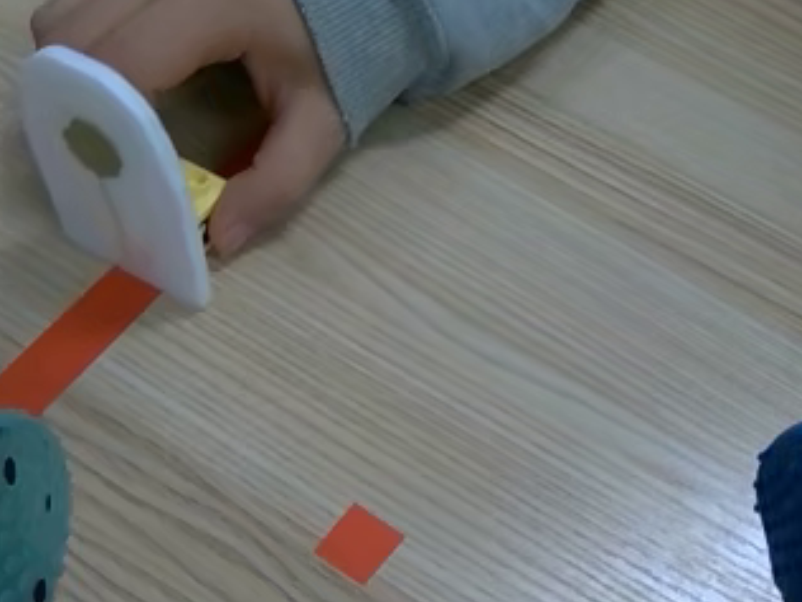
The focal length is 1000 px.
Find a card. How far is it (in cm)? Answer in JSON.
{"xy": [112, 166], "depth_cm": 29.7}
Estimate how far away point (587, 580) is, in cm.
30.7
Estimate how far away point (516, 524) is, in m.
0.31
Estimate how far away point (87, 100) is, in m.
0.28
